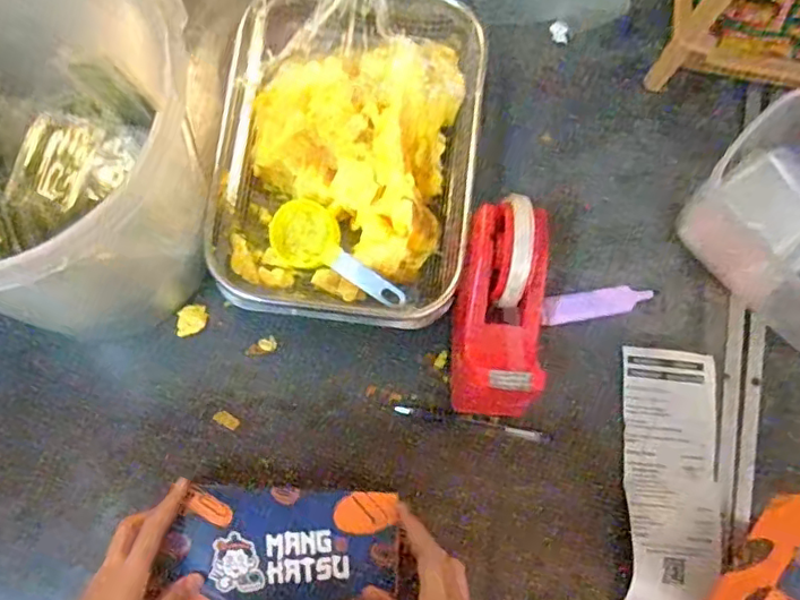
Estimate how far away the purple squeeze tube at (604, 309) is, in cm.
55.6
